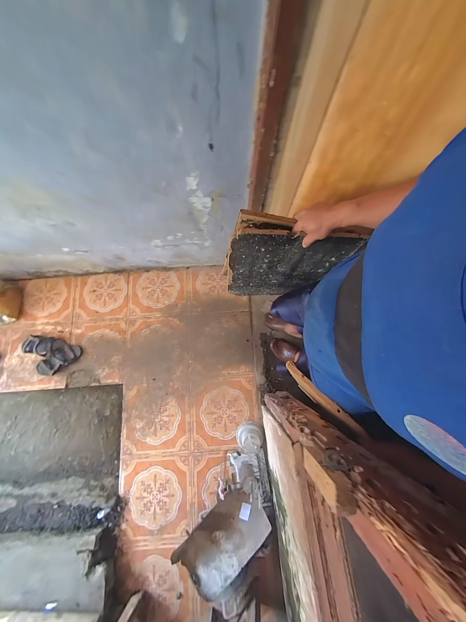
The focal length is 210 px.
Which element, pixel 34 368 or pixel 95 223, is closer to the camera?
pixel 95 223

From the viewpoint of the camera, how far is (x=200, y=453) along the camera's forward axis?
1228 mm

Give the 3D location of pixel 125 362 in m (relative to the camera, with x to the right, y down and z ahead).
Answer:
(-0.668, 0.320, 1.336)

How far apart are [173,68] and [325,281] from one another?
592mm

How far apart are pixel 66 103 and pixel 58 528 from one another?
179.9 centimetres

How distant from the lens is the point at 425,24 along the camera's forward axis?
32.2 cm

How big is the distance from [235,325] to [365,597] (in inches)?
43.76

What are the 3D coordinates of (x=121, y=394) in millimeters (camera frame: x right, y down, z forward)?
(-692, 516, 1333)

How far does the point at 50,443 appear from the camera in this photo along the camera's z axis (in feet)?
4.194

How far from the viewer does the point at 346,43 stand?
400 mm

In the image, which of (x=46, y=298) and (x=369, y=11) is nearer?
(x=369, y=11)

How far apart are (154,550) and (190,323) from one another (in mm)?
1208

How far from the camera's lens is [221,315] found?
1.407 meters

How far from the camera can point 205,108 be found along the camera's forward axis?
1.944 feet

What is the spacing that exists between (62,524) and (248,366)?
1.263 m

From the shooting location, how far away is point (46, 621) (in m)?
0.950

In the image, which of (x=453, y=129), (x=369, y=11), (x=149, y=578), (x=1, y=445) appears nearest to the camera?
(x=369, y=11)

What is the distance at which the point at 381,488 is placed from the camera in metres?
0.281

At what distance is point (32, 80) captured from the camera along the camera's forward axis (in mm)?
478

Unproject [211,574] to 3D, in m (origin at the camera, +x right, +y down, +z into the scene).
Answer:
(-0.102, 1.225, 1.001)

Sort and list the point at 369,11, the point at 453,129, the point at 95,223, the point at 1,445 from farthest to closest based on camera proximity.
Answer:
the point at 1,445 → the point at 95,223 → the point at 453,129 → the point at 369,11

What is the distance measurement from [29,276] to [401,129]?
6.493 feet

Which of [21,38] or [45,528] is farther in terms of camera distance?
[45,528]
